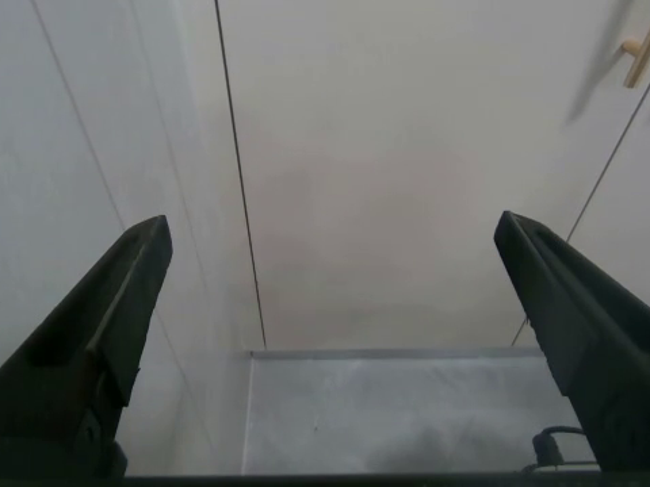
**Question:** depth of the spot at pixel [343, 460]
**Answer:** About 0.681 m

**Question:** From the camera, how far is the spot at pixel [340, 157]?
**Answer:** About 0.472 m

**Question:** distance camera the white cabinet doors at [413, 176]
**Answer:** About 0.493 m

